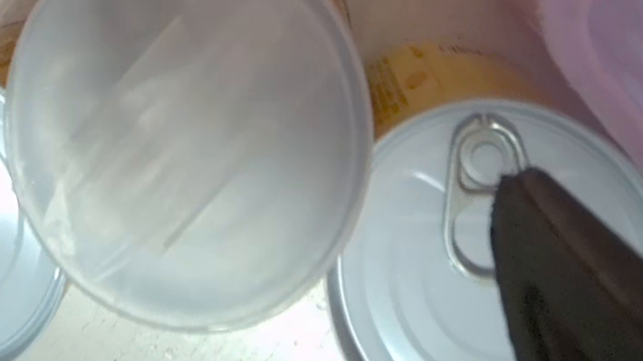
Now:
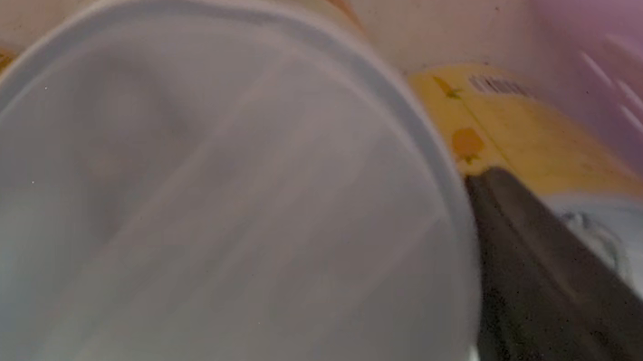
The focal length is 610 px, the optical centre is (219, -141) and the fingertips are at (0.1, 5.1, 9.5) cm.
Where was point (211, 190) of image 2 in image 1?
[182, 41]
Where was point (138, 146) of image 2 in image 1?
[137, 13]
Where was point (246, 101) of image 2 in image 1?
out of view
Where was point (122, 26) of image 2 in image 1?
out of view
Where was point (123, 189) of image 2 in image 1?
[130, 46]
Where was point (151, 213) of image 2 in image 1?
[145, 56]
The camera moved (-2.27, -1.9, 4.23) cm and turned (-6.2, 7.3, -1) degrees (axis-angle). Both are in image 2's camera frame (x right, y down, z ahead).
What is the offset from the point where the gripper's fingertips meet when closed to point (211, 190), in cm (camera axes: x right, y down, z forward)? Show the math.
Match in image 1: (182, 41)
Lens distortion: small
Corrected for the turn = (182, 41) rotated by (6.2, -7.3, 1) degrees = (102, -28)
Parallax in y = -28 − 190 = -218 px
Pixels from centre = -28 − (-141) = 113 px
Depth = (focal length × move down − pixels from centre × move ahead) / parallax = (610 × (-1.9) − 113 × 4.23) / (-218) = (-1159 − 477.99) / (-218) = -1636.99 / (-218) = 7.5 cm
Right of the camera ≈ -0.1 cm
Down from the camera ≈ 3.8 cm
Offset = (right, down, depth) − fingertips = (-0.1, 3.8, 7.5) − (0.1, 5.1, 9.5) = (-0.2, -1.3, -2.0) cm
Between the fingers? no
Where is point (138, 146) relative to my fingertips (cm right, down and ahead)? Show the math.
Match in image 1: (137, 13)
Lens distortion: small
Corrected for the turn = (137, 13) rotated by (6.2, -7.3, 1) degrees = (56, -55)
Parallax in y = -55 − 146 = -201 px
Pixels from centre = -55 − (-141) = 86 px
Depth = (focal length × move down − pixels from centre × move ahead) / parallax = (610 × (-1.9) − 86 × 4.23) / (-201) = (-1159 − 363.78) / (-201) = -1522.78 / (-201) = 7.6 cm
Right of the camera ≈ -1.0 cm
Down from the camera ≈ 3.3 cm
Offset = (right, down, depth) − fingertips = (-1.0, 3.3, 7.6) − (0.1, 5.1, 9.5) = (-1.1, -1.8, -1.9) cm
Between the fingers? no
